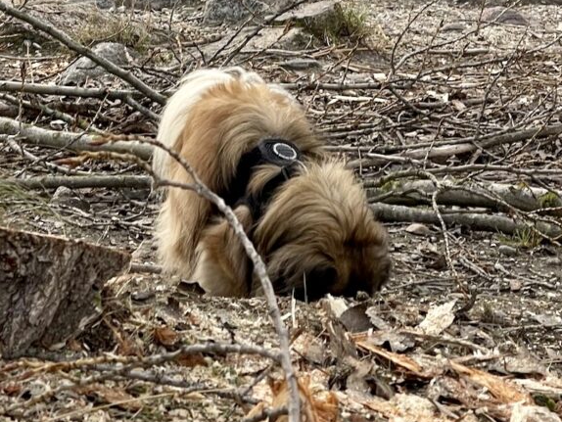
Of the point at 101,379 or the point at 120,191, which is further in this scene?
the point at 120,191

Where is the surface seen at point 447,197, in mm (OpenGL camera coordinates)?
(889, 73, -6821)

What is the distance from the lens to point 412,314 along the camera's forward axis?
5646 millimetres

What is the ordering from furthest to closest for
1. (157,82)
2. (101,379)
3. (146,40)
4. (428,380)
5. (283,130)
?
(146,40), (157,82), (283,130), (428,380), (101,379)

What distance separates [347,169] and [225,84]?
0.77 m

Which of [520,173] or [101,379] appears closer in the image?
[101,379]

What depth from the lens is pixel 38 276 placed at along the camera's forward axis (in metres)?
3.88

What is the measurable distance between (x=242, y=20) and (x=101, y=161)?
428 centimetres

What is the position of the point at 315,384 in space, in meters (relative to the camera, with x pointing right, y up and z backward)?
(0.11, -0.57, -4.20)

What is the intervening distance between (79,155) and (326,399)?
10.8 feet

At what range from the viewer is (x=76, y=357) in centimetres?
390

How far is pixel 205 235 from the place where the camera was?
5.95 metres

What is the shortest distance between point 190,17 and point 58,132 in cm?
489

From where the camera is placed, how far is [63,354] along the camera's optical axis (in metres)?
3.91

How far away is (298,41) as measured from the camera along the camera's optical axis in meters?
10.0

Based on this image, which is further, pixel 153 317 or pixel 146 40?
pixel 146 40

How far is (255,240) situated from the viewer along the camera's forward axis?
5844mm

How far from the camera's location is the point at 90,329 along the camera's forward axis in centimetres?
406

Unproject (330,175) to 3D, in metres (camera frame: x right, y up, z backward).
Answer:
(0.23, 0.16, -5.97)

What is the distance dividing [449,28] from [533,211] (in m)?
4.76

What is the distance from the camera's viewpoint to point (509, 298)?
608 centimetres

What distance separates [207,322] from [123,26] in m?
5.42

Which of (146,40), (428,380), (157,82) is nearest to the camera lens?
(428,380)
